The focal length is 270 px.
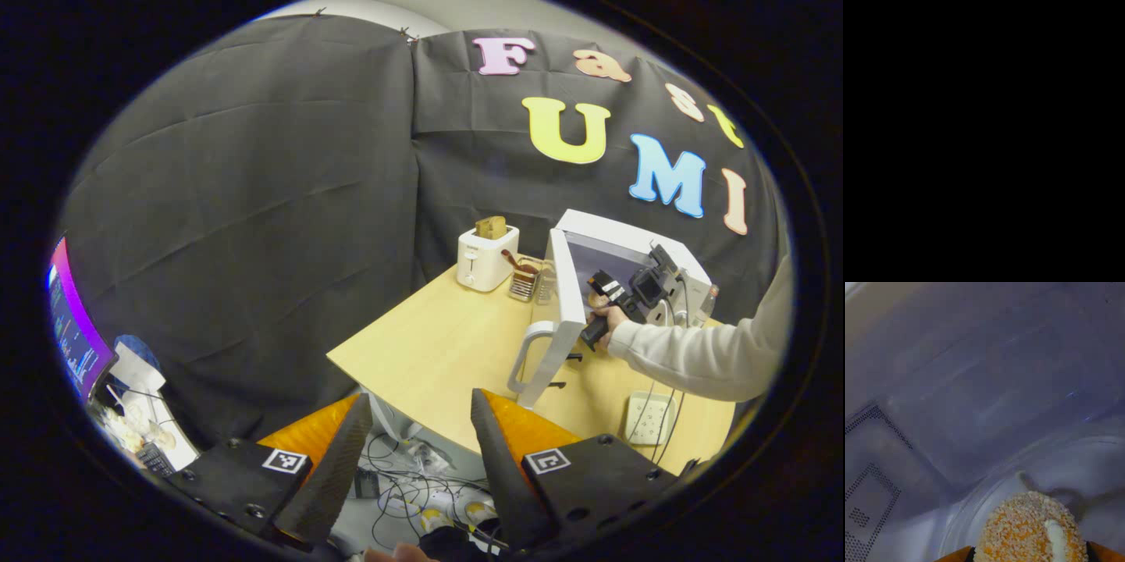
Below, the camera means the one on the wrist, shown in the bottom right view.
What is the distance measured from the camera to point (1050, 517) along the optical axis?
0.115 meters

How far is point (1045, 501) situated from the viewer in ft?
0.409

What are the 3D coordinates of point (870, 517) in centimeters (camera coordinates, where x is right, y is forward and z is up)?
(-12.0, 23.5, -10.6)

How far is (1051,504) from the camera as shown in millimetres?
123

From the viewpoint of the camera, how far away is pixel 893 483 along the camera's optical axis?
294 millimetres

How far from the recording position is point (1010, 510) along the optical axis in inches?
5.00

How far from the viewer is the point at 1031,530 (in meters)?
0.113

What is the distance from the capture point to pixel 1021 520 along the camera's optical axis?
11.9 centimetres

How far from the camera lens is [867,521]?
0.229 m

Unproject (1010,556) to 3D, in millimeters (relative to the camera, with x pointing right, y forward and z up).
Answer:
(10, 106, -70)

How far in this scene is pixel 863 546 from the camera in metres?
0.203
